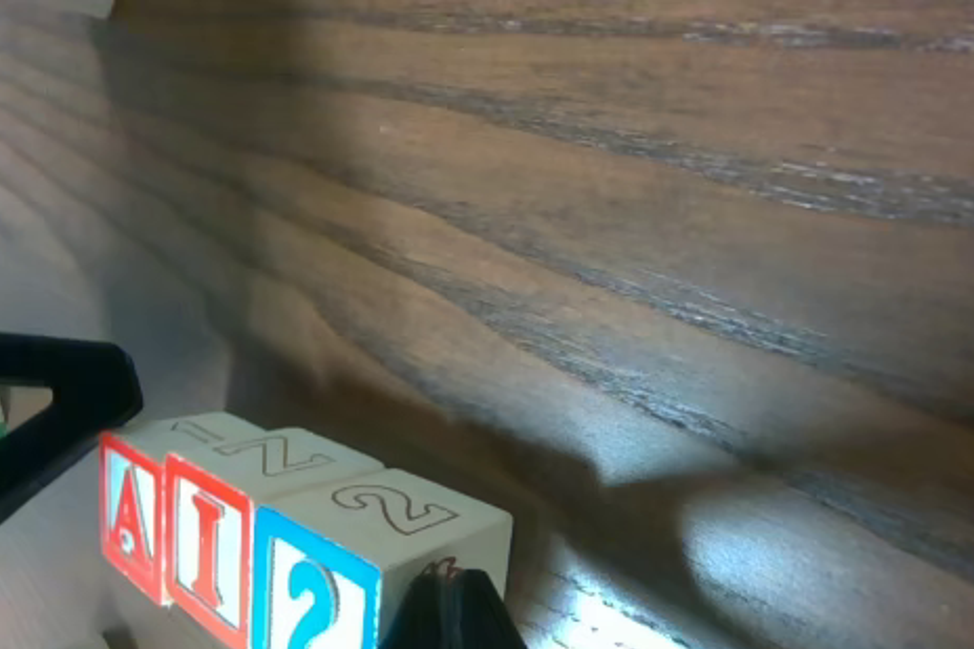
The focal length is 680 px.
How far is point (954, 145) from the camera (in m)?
0.07
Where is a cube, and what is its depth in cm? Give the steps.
Location: (360, 532)
Endpoints: (252, 645), (453, 493)
Size in the image = sqrt((453 - 252)^2 + (645 - 493)^2) = 252 px
Physical size ≈ 3.9 cm
Depth = focal length * physical size / size in the image = 680 * 3.9 / 252 = 10.5 cm
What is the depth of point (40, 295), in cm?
24.5
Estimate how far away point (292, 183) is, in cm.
14.2
